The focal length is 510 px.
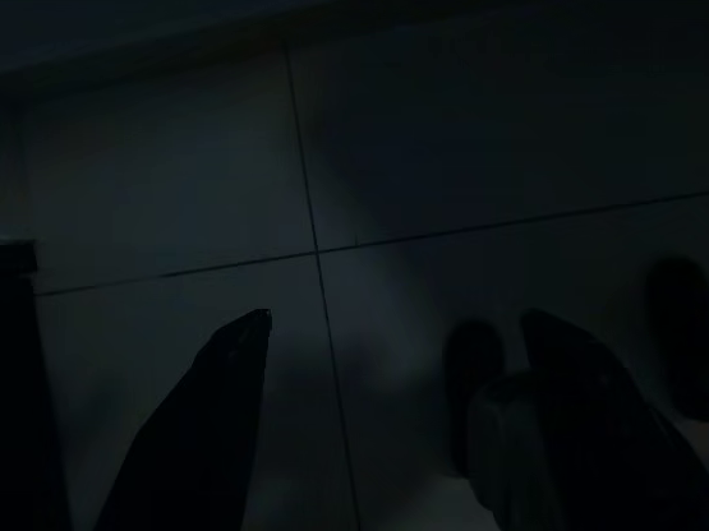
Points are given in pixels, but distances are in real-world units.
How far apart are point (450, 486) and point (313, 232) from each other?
1.177 feet

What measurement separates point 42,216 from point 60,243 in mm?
43

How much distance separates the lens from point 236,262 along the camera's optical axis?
0.652 meters

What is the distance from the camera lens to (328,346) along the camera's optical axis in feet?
2.101

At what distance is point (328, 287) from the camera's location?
2.094ft

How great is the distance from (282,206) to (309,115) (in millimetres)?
116

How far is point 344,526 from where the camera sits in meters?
0.650

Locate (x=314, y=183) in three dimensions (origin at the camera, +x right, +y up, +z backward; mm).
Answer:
(-49, 101, -636)

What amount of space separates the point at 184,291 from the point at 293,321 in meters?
0.148

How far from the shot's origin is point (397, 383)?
633 mm

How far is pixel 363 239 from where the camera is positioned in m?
0.631

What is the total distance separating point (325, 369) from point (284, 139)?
0.291 meters

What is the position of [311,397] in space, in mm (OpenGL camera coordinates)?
(-55, -167, -646)

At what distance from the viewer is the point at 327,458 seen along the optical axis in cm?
64.7

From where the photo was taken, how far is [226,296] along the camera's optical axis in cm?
65.5

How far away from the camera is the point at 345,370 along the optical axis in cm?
64.0

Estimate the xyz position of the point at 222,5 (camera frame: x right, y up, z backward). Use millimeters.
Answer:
(-136, 268, -526)

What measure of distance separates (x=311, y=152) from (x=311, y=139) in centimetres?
1.6
